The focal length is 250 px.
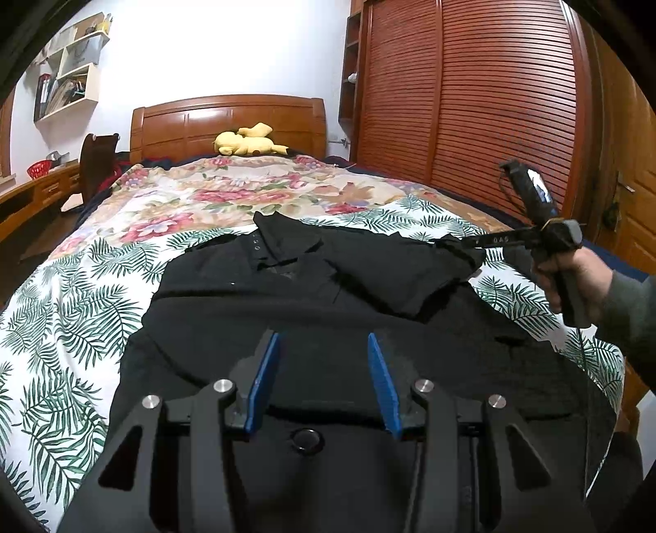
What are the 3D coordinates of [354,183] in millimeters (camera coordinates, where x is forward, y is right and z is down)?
(919, 111, -344)

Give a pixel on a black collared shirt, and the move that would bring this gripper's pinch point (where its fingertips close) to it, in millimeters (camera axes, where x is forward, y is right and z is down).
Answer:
[287, 295], offset (192, -50, -6)

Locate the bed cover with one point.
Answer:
[82,295]

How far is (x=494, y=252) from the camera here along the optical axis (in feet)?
1.576

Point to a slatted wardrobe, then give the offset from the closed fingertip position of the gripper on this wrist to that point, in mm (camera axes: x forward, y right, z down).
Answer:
(471,102), offset (604, 604, -740)

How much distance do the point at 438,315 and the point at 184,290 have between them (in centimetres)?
32.4

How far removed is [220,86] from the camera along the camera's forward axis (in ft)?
4.415

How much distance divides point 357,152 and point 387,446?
177.8cm

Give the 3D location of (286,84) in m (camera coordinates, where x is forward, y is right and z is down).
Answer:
(1.539, -0.306, -1.464)

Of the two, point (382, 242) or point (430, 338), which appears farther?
point (382, 242)

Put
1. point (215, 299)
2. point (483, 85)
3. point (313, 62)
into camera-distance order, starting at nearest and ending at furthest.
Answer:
point (215, 299) < point (483, 85) < point (313, 62)

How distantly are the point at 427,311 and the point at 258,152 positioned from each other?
150.7cm

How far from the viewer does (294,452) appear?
0.143 metres

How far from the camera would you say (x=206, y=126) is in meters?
1.378

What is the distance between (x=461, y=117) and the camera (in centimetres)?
80.9

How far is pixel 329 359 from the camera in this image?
0.772 feet

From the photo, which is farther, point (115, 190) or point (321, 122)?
point (321, 122)

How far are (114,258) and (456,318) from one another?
0.625 m

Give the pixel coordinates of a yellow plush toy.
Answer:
(246, 141)

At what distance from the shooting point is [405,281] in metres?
0.348

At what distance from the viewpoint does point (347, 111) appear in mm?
1736
